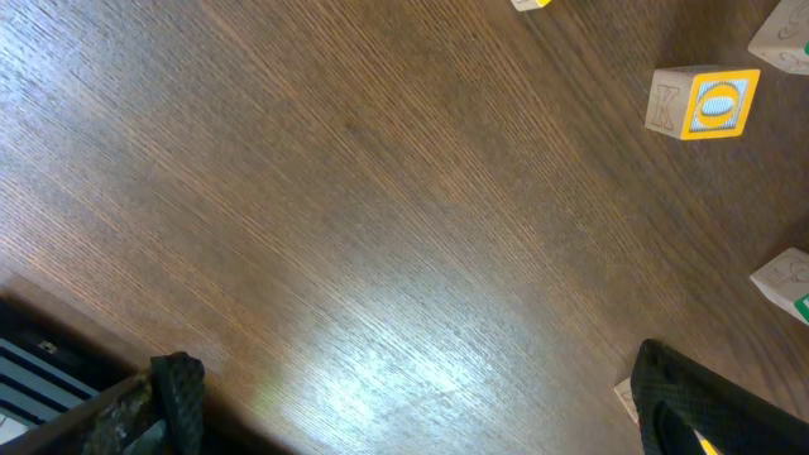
I need to center on the block at (700, 96). Shift left or right?
=> right
How much does the wrist need to advance for the fingertips to be even with the block at (700, 96)?
=> about 4.9 in
